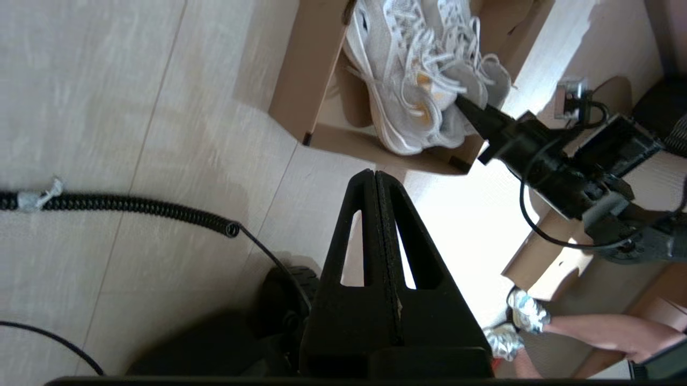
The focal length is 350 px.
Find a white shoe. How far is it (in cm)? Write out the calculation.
Position in the image: (389, 46)
Opposite edges: (367, 84), (443, 54)
Apparent span = √((443 − 367)² + (84 − 54)²) = 82 px
Actual span ≈ 10.8 cm
Distance = focal length × actual span ÷ apparent span = 350 × 10.8 ÷ 82 = 46.1 cm
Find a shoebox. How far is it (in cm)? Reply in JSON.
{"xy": [320, 99], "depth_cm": 38.6}
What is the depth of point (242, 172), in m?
0.51
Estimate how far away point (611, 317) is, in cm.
103.5
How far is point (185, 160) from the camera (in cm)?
45.5
